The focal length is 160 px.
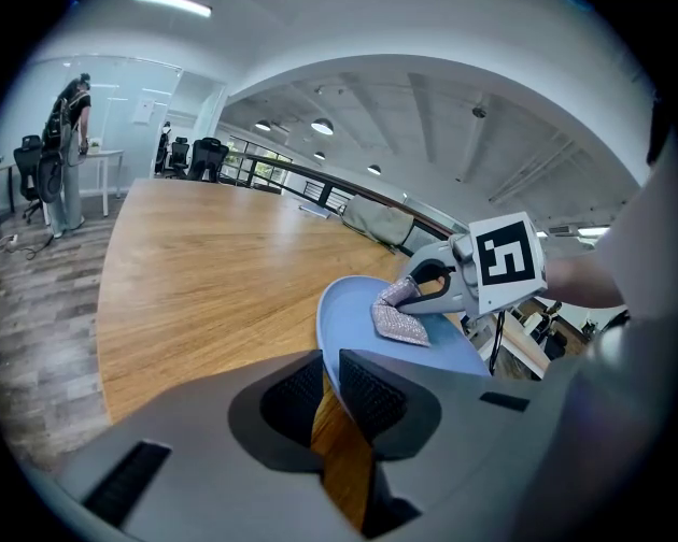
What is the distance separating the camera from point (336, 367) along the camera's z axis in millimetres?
130

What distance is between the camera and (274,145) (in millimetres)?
4931

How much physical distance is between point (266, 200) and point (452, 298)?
2.308 feet

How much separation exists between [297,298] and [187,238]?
0.658ft

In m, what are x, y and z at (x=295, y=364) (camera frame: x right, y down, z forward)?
(-0.025, 0.054, 0.085)

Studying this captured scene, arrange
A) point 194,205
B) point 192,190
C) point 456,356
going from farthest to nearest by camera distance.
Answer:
point 192,190, point 194,205, point 456,356

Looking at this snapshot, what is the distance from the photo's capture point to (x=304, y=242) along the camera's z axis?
37.1cm

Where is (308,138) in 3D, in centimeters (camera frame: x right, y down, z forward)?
(-112.5, -504.3, 504.3)

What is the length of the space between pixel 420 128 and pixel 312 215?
15.592 feet

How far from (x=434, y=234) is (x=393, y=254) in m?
0.375

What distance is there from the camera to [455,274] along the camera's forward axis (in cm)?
17.7

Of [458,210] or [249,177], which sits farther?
[458,210]

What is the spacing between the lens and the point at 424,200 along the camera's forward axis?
191.39 inches

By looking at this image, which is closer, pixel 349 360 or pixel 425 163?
pixel 349 360

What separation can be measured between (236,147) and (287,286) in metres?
6.642

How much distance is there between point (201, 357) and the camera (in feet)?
0.295

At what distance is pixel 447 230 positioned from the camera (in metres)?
0.800

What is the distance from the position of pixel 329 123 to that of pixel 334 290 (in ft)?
13.331

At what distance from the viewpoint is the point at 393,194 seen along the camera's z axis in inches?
207.84

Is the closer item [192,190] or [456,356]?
[456,356]

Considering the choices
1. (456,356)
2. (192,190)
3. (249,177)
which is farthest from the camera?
(249,177)

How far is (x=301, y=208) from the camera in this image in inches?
28.48

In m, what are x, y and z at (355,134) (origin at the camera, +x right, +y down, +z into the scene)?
(0.602, -4.653, 4.558)
